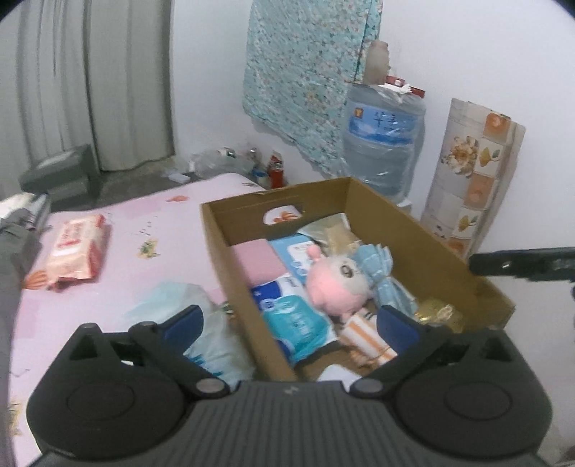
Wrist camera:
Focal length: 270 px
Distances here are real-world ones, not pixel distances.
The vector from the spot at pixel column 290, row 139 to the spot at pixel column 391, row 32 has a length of 91.3 cm.
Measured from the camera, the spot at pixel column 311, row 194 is 47.0 cm away.
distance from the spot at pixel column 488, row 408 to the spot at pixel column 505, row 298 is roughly 31.3 cm
